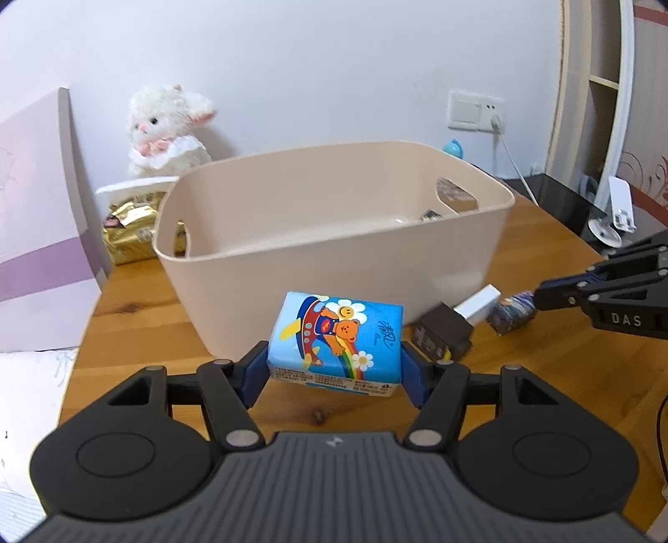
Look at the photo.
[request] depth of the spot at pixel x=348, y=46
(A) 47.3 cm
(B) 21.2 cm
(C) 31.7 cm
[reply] (A)
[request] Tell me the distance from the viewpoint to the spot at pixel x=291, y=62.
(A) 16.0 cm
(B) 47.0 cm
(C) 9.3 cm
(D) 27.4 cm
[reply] (B)
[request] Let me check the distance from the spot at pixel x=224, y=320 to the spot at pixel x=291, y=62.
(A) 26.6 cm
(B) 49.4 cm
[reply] (B)
